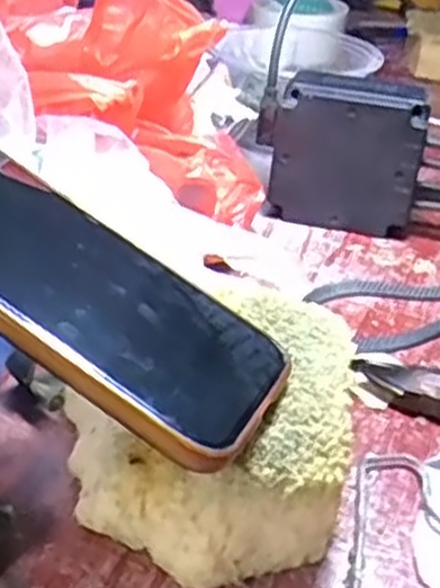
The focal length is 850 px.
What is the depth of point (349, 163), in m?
0.457
